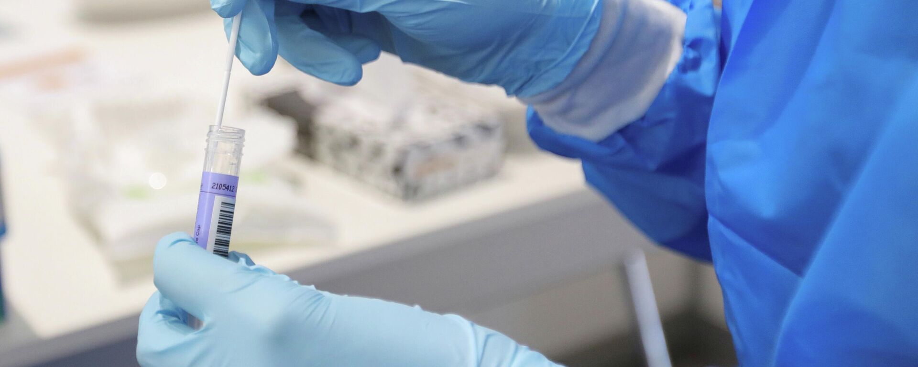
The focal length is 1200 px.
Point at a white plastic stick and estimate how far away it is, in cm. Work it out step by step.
Position in the image: (228, 67)
Opposite edges: (218, 126), (238, 14)
Span in pixels = √((238 - 218)² + (126 - 14)²) = 114 px
True span ≈ 4.7 cm
Distance from the camera = focal length · true span / span in pixels = 1200 · 4.7 / 114 = 49.5 cm
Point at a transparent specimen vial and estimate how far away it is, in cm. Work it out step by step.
Position in the image: (218, 189)
Opposite edges: (210, 252), (227, 126)
Span in pixels = √((227 - 210)² + (252 - 126)²) = 127 px
True span ≈ 5.2 cm
Distance from the camera = focal length · true span / span in pixels = 1200 · 5.2 / 127 = 49.1 cm
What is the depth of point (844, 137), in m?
0.47
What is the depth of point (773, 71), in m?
0.50
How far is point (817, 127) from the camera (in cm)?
47.7
